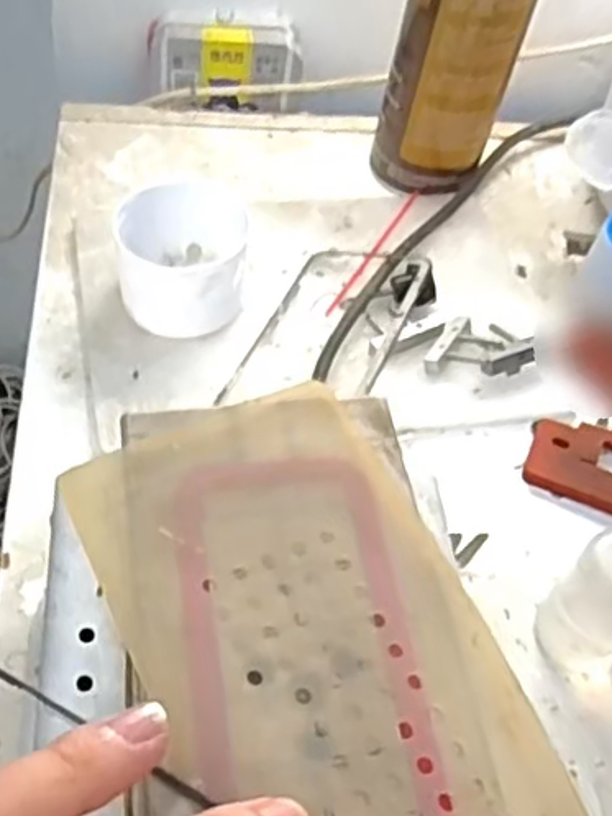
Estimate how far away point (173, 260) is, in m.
0.45
